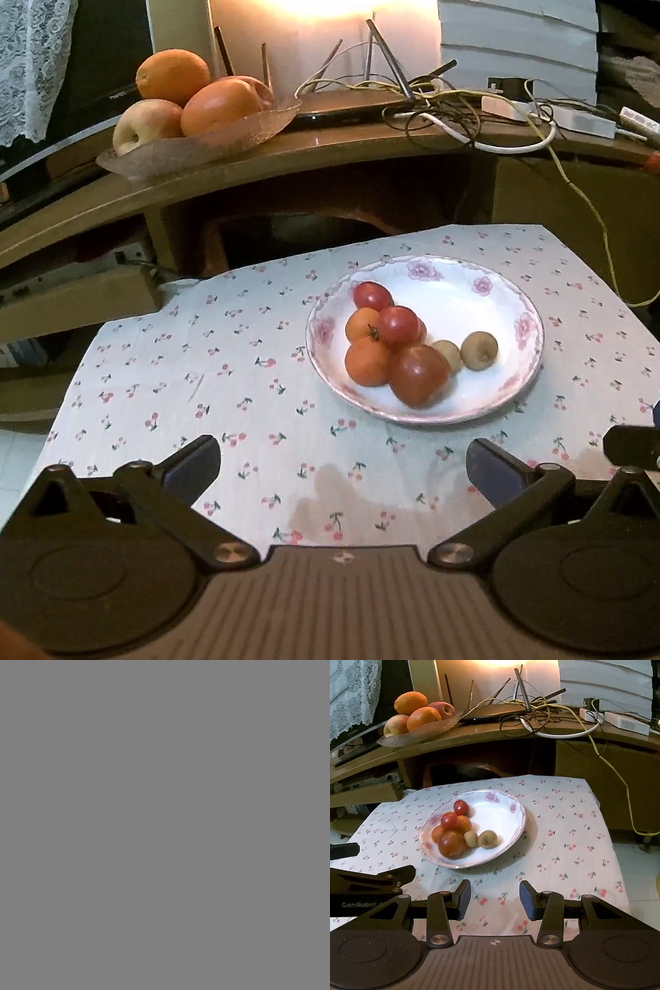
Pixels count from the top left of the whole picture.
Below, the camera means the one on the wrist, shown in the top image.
Q1. Looking at this photo, what's the depth of pixel [596, 510]? (Unit: centimetres) Roughly is fine. Answer in JSON.
A1. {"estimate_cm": 6}

Q2. What's the extra depth of pixel [511, 66] beyond the cherry-print cloth at pixel [238, 376]? (Unit: centimetres) Roughly is fine. Answer in JSON.
A2. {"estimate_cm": 25}

Q3. Is it the case that pixel [285, 177] is closer to the camera than the white floral plate at pixel [492, 300]? Answer in JSON.
A3. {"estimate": false}

Q4. Does pixel [65, 323] fall at a range of less than 20 centimeters from the camera? Answer in JSON.
A4. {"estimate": false}

